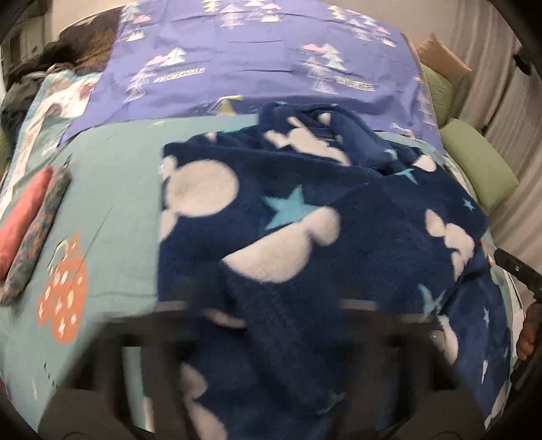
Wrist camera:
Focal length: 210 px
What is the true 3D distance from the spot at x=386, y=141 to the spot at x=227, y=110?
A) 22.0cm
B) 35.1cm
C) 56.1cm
B
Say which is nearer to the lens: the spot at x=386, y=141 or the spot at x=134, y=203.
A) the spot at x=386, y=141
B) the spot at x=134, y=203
B
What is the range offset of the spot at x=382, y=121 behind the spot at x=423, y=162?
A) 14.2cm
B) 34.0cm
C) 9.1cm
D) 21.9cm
B
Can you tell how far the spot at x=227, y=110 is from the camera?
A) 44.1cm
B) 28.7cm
A
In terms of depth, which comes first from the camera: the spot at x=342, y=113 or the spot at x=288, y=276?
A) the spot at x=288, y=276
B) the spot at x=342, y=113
A
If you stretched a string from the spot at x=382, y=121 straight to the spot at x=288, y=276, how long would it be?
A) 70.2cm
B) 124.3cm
A
